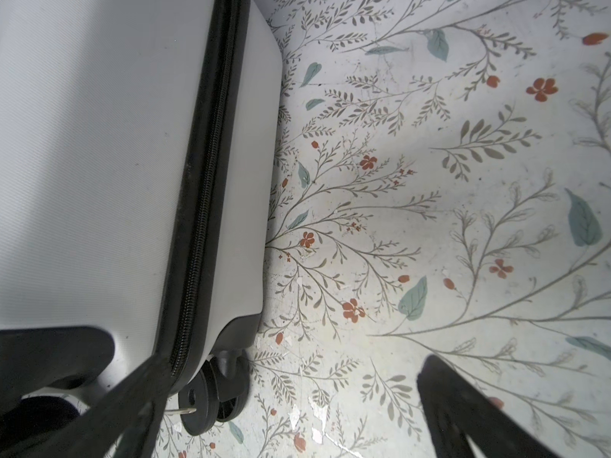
Does the zipper at (199, 221) sit beyond the 0.13 m mark from the camera? Reply YES or NO.
YES
In three-dimensional space, how far apart are the zipper at (199, 221) and pixel (491, 210)?
0.21 m
Which has the larger distance to the camera, pixel (99, 283) or pixel (150, 160)?
pixel (150, 160)
distance pixel (111, 111) and pixel (66, 400)
0.16 m
Work out whether pixel (111, 111) or pixel (559, 389) is the more distant one.
pixel (559, 389)
From the camera's point of view, which is nearer: pixel (66, 400) or pixel (491, 210)?
pixel (66, 400)
Estimate, in the real 3D scene, the distance from pixel (150, 160) to pixel (559, 389).
0.28 m
Taking 0.08 m as the threshold, is pixel (541, 416) beyond it from the camera? Reply YES or NO.
YES
